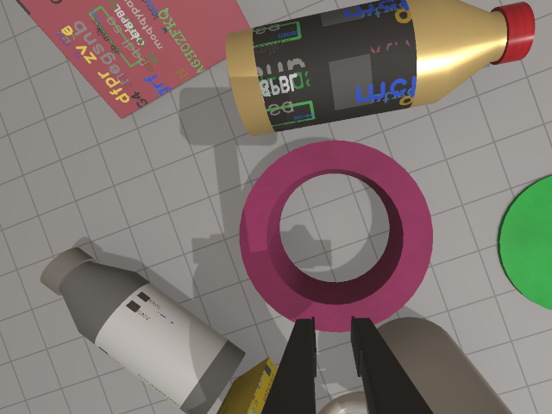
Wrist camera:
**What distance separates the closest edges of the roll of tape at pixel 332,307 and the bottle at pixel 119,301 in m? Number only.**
0.047

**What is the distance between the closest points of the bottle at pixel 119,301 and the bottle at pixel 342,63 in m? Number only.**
0.121

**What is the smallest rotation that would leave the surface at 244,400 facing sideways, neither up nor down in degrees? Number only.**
0

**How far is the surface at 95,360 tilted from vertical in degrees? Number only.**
90

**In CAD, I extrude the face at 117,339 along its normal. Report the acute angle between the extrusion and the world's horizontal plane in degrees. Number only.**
90

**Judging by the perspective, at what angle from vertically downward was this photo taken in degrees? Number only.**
10

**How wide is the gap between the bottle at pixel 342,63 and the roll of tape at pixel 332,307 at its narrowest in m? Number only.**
0.014

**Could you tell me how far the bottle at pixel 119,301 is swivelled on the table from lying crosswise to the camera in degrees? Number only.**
35

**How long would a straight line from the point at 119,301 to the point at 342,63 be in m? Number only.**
0.190

